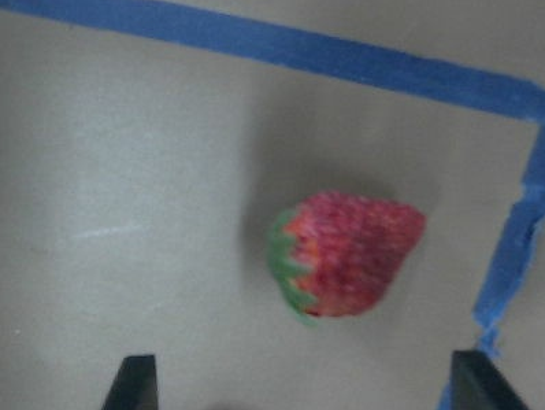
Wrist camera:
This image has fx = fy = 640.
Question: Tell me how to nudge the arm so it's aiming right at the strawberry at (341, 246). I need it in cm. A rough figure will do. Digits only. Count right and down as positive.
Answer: [1, -4]

